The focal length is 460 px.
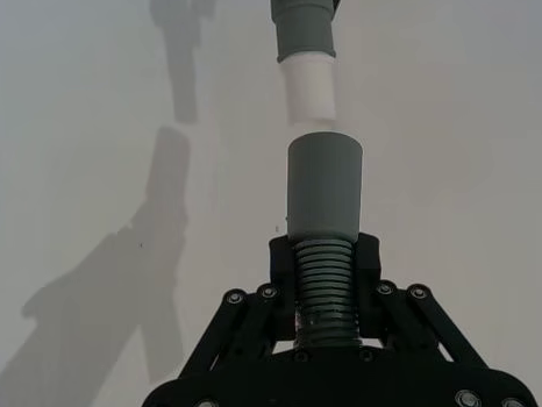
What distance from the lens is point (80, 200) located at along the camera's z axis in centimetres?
26.3

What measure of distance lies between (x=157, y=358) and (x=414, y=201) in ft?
1.092

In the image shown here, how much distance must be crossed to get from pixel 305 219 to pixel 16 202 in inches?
6.05

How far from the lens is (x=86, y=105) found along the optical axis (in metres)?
0.271

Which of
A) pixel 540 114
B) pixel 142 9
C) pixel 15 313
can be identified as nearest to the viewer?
pixel 15 313

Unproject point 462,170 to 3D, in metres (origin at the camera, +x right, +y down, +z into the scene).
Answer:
(0.210, -0.036, 0.485)

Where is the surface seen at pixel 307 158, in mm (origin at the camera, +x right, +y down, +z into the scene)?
(14, -17, 173)

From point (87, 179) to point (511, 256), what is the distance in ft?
1.292

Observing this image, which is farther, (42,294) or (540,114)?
(540,114)

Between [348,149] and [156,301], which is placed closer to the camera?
[348,149]

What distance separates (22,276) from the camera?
234mm

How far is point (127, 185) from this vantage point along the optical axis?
0.287 meters

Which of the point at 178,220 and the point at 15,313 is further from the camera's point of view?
the point at 178,220

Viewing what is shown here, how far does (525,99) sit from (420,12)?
6.32 inches

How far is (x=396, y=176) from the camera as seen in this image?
1.695ft

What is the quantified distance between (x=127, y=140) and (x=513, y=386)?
0.249 m

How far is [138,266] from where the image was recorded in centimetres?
28.6

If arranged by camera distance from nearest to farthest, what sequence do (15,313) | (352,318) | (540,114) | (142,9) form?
(352,318) → (15,313) → (142,9) → (540,114)

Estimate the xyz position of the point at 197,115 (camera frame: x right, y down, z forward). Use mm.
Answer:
(-52, -63, 329)

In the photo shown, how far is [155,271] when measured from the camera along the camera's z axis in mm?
294

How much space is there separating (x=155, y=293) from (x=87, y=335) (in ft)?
0.155

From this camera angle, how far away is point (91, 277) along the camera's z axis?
26.2 centimetres

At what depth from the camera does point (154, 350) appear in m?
0.288
